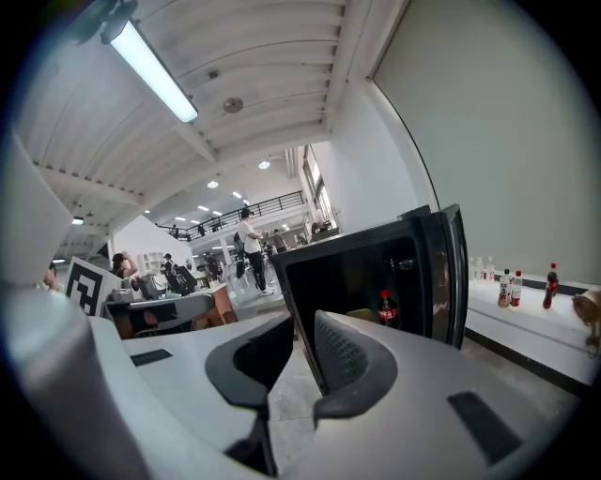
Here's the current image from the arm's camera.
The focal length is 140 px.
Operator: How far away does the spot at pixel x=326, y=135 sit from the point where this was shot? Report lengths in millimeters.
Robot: 2501
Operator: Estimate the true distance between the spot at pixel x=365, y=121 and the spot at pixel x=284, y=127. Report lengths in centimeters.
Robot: 165.0
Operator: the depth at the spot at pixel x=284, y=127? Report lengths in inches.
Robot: 92.3
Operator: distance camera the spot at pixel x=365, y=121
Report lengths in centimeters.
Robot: 140.4
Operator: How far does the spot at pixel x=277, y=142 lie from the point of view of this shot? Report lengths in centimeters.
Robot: 239.5
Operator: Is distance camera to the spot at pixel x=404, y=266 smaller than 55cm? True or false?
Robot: true
